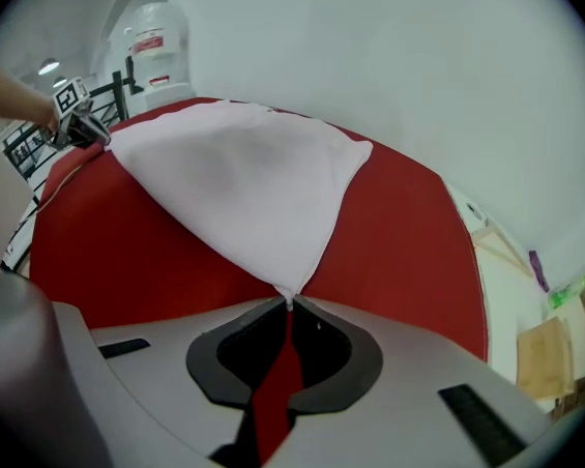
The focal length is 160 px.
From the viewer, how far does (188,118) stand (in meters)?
0.29

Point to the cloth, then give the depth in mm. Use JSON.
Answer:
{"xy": [252, 185], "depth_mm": 146}

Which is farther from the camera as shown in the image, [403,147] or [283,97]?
[283,97]

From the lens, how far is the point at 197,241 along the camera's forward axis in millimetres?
126

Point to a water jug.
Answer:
(157, 46)

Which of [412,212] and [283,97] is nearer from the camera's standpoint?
[412,212]

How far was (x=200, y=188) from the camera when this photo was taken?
0.432 feet

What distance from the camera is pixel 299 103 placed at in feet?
1.49

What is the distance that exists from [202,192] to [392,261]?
0.20 meters

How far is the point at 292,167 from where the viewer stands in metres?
0.18

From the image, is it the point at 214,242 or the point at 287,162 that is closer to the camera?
the point at 214,242

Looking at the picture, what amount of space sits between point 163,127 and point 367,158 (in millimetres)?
472

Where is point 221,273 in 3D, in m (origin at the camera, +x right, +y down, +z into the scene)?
(-0.056, 0.032, 0.115)

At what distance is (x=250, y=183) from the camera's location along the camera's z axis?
0.15 metres

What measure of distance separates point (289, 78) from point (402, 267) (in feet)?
2.14

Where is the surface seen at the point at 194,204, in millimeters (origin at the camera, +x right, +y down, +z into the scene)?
(-90, -26, 126)

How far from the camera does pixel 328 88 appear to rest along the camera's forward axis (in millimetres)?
379

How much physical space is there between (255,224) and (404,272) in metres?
0.16

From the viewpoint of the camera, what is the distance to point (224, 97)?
556 mm
